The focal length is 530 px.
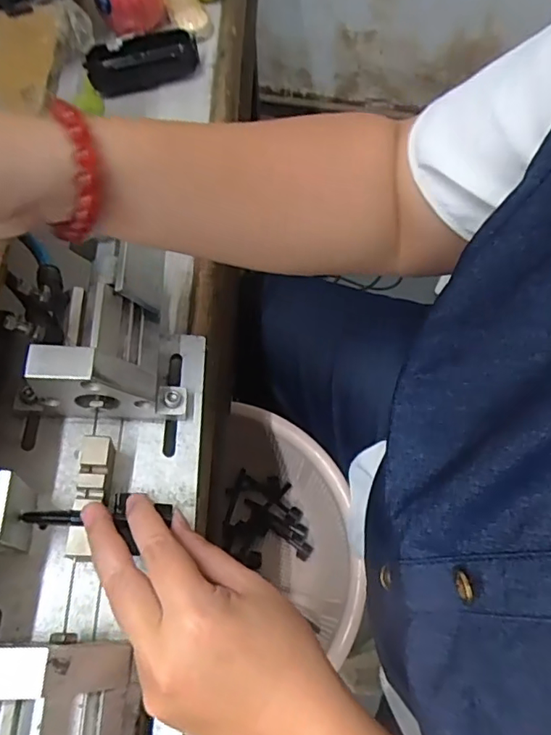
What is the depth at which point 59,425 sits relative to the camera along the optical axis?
0.354 meters

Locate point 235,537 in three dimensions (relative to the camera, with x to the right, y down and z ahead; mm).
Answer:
(-46, 193, 606)

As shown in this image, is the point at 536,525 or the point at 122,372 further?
the point at 122,372

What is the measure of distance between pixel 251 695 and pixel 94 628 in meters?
0.116

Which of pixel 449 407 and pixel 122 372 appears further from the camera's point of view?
pixel 122 372

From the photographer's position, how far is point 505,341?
22.2 centimetres

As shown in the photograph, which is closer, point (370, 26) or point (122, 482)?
point (122, 482)

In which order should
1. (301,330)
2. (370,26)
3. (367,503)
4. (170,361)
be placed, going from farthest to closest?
(370,26) → (301,330) → (367,503) → (170,361)

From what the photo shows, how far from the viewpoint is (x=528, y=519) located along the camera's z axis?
0.204 m

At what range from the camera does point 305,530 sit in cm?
61.7

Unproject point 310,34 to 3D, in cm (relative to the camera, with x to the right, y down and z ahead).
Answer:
(7.8, -74.2, 118.9)

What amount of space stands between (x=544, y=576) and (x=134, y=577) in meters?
0.185

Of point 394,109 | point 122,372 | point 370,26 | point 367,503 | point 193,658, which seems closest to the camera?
point 193,658

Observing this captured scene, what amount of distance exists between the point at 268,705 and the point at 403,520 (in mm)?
104

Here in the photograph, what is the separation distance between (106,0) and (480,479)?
1.921 feet

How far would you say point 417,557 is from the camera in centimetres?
23.8

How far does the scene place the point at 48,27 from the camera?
389 millimetres

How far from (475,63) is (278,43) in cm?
45.9

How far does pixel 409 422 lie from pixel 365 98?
129.6 centimetres

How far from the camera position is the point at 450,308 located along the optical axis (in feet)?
0.749

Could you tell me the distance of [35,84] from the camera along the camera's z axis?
0.367 metres

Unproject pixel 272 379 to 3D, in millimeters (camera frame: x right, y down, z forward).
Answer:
(-3, 13, 592)

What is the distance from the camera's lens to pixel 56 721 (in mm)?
243
